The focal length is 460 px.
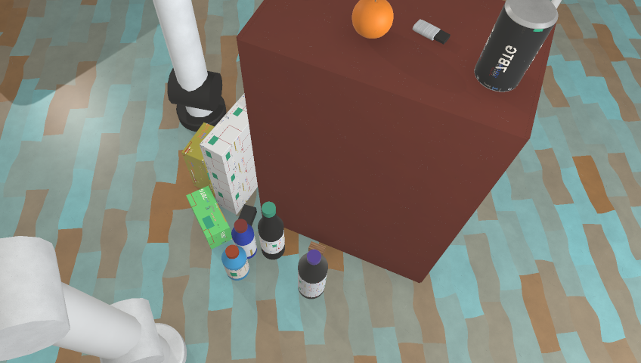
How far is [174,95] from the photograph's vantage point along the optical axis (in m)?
1.25

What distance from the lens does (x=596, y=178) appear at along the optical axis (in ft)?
4.39

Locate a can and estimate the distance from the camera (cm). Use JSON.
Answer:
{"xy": [515, 42], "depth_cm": 58.0}

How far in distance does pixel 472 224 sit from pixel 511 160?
1.989ft

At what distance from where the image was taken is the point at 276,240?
3.503 ft

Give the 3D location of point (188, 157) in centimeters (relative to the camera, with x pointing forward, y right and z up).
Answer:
(112.8, -32.4, 5.9)

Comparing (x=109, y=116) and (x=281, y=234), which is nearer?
(x=281, y=234)

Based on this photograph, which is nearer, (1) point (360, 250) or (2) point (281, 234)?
(2) point (281, 234)

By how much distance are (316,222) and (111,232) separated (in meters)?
0.54

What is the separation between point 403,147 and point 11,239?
0.56 metres

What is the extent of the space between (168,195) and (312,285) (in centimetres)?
49.0

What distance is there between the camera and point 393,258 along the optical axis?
3.589 feet

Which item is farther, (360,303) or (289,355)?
(360,303)

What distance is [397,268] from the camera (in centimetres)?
113.5

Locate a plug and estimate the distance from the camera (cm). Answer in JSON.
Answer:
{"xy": [431, 32], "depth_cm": 70.0}

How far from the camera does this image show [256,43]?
68.5 centimetres

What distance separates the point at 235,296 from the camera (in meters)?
1.11

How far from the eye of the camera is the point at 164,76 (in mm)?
1455

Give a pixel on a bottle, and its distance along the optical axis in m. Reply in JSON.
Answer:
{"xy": [271, 232], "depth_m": 1.035}

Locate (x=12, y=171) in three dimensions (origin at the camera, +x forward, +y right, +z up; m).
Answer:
(1.259, -0.845, 0.028)

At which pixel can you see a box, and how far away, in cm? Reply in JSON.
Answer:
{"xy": [231, 158], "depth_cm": 102.9}
